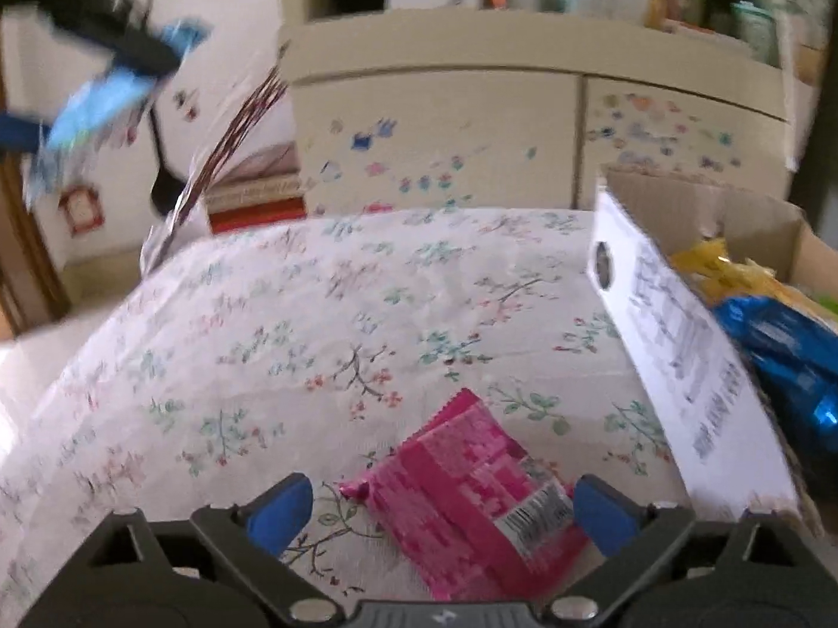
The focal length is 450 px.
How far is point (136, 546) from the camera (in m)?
0.063
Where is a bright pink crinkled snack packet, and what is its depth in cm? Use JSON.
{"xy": [483, 519], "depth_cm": 12.6}
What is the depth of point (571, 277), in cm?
30.2
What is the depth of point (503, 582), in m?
0.121
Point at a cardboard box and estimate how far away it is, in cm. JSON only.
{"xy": [735, 459], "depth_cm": 12.2}
